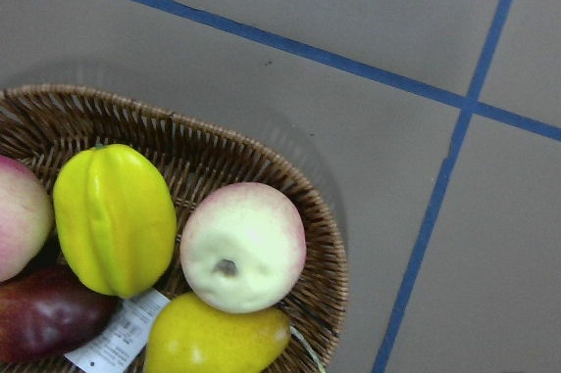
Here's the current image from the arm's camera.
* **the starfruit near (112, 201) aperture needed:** 2.8 inches
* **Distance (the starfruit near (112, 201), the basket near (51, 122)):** 3.6 inches
